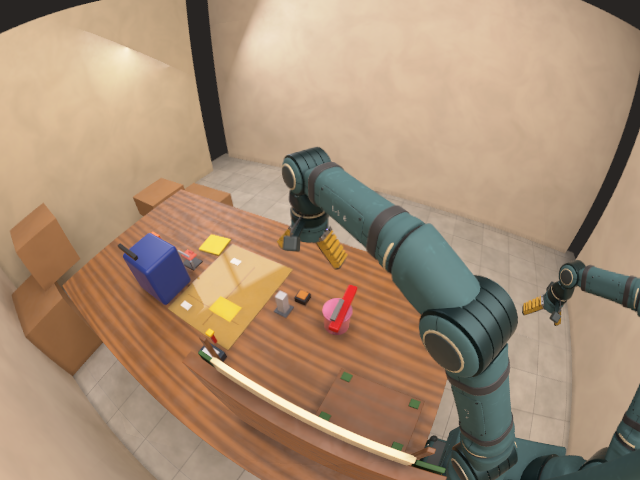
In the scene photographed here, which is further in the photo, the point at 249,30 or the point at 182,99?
the point at 182,99

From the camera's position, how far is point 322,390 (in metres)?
0.850

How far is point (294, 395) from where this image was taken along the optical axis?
83.7cm

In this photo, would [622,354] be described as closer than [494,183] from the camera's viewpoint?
Yes

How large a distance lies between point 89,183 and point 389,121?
296.8cm

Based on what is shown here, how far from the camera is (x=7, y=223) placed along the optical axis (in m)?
1.359

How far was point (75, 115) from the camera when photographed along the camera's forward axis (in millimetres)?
1699

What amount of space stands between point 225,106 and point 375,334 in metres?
3.482

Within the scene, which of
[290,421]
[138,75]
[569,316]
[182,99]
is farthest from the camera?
[182,99]

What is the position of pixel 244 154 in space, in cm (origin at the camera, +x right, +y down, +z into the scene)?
(-104.2, -118.0, 374.0)

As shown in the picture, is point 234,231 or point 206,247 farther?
point 234,231

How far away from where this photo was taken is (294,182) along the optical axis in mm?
438

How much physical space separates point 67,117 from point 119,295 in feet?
6.175

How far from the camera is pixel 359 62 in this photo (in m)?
2.300

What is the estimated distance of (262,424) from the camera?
489mm

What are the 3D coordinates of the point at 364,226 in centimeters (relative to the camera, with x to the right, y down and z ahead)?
(5.4, -1.6, 34.3)

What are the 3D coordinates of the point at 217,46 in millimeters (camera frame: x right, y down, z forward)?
(-1263, -2385, 2811)

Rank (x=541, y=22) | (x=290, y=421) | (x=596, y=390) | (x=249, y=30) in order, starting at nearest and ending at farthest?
(x=290, y=421), (x=596, y=390), (x=541, y=22), (x=249, y=30)

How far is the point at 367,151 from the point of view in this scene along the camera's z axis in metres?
2.868

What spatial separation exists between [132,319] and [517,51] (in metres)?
3.086

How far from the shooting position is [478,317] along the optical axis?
0.811 ft

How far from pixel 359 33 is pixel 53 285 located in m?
3.213

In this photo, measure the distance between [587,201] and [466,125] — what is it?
1.454 metres
